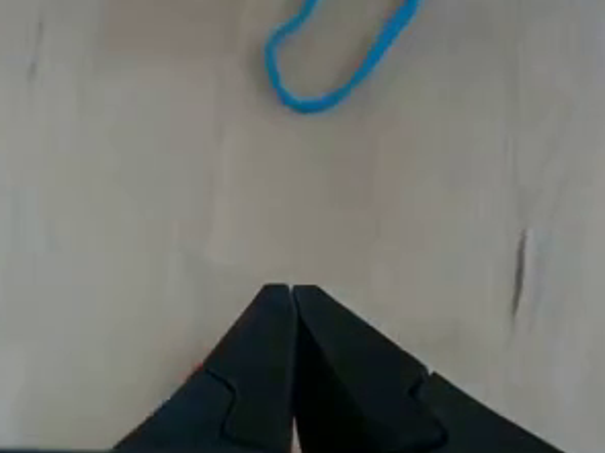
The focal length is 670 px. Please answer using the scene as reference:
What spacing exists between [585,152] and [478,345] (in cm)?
7.7

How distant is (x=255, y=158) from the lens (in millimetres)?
213

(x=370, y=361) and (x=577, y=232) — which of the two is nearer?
(x=370, y=361)

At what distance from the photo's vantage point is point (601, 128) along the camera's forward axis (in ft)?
0.780

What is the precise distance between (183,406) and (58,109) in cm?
16.5

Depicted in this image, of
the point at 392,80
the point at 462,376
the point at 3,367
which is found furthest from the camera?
the point at 392,80

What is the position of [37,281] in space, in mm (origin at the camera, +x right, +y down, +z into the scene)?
(-79, 17, 191)

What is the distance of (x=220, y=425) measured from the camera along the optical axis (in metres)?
0.062

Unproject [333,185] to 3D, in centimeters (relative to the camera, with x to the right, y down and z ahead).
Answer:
(0.9, -1.3, 21.5)

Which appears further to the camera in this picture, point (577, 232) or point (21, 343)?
point (577, 232)

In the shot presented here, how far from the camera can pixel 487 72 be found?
0.236 meters

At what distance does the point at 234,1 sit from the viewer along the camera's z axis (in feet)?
0.745

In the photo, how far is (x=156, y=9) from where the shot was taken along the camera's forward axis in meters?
0.221

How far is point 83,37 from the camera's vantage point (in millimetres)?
214

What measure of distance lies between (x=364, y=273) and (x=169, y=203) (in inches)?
2.51

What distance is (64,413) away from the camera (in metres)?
0.183

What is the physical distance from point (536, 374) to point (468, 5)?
127 millimetres

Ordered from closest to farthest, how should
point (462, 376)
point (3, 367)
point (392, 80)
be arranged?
point (3, 367)
point (462, 376)
point (392, 80)

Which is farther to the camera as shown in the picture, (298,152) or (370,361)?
(298,152)

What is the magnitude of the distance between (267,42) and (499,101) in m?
0.081

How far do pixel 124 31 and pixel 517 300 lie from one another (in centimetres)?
15.3

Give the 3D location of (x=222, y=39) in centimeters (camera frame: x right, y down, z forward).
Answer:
(-2.8, -6.3, 22.2)

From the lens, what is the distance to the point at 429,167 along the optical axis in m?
0.223
